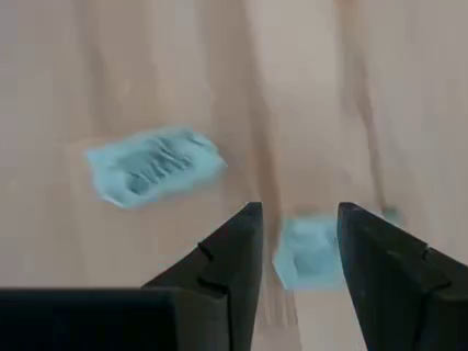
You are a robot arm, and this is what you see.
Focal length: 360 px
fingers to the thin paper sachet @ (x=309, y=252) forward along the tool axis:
4 cm.
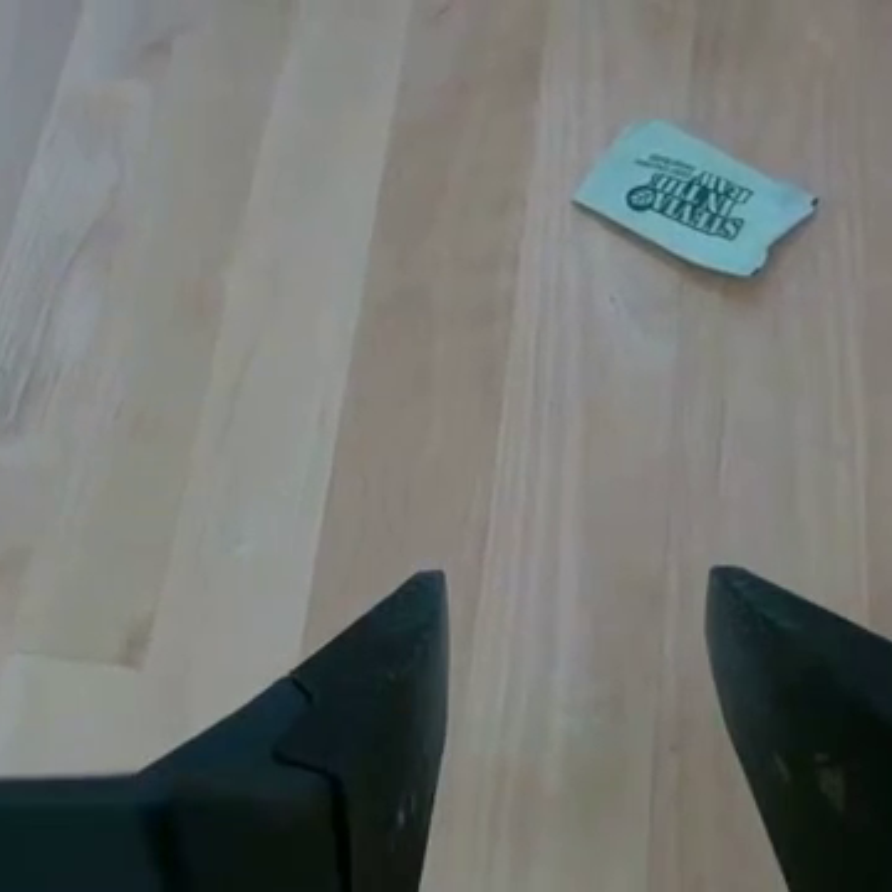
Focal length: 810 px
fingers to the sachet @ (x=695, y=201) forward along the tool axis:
14 cm.
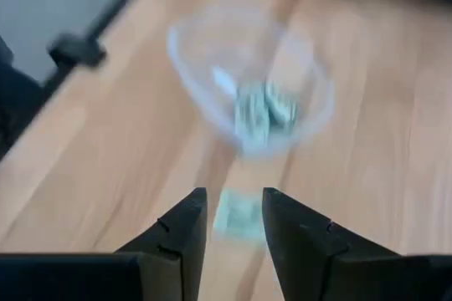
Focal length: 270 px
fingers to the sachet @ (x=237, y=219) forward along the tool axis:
8 cm.
